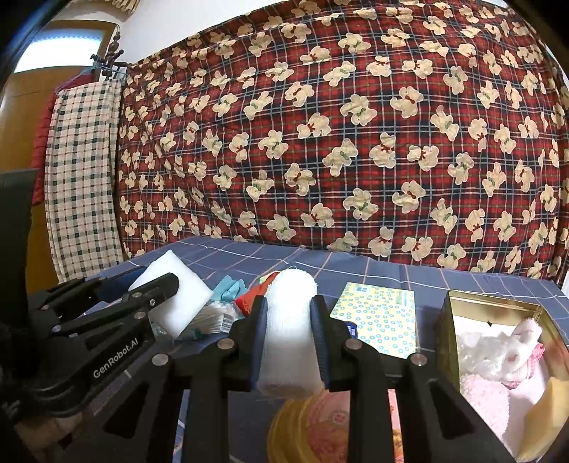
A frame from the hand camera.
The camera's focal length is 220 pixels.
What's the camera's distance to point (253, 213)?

about 55.2 cm

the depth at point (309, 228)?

about 51.0 cm

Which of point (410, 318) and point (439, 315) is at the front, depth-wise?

point (410, 318)

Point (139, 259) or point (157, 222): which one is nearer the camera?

point (139, 259)

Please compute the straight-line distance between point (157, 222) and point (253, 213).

about 46.1 cm

